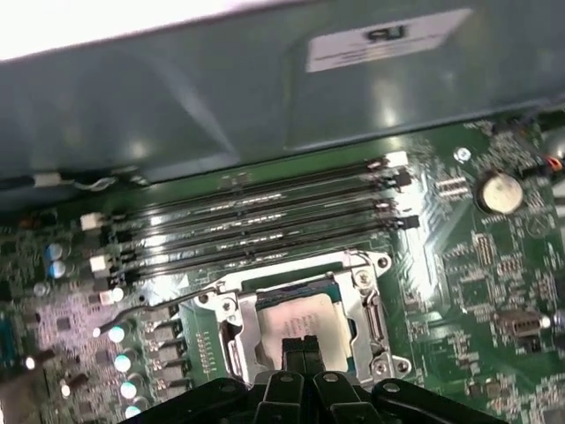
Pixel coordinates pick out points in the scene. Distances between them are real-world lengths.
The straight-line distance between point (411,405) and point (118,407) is 15.5 cm.
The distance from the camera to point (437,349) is 18.2 cm.
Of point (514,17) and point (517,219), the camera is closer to point (514,17).
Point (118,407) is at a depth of 18.1 cm.
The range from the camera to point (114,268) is 16.6 cm.
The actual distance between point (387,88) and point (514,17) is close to 3.6 cm.
